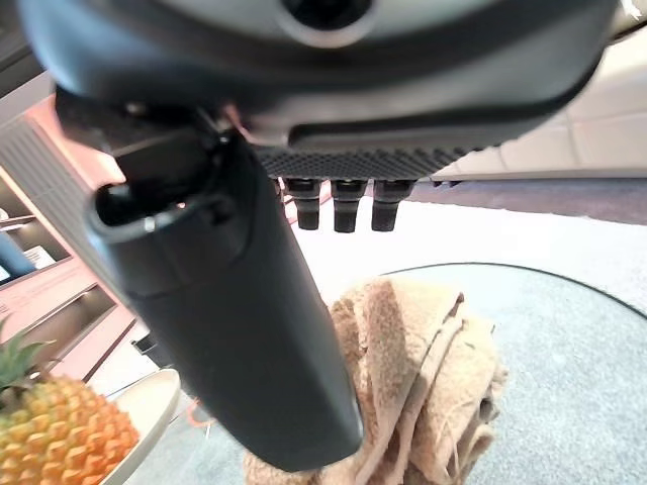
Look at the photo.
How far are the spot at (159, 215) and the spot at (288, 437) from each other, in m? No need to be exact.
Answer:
0.06 m
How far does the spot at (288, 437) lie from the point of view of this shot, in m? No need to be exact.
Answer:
0.08 m
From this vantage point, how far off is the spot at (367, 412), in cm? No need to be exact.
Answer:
12 cm
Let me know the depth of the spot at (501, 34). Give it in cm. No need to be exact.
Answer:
4 cm
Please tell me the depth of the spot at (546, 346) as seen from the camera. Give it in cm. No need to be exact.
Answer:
20 cm
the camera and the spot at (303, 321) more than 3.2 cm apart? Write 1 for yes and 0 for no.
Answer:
1
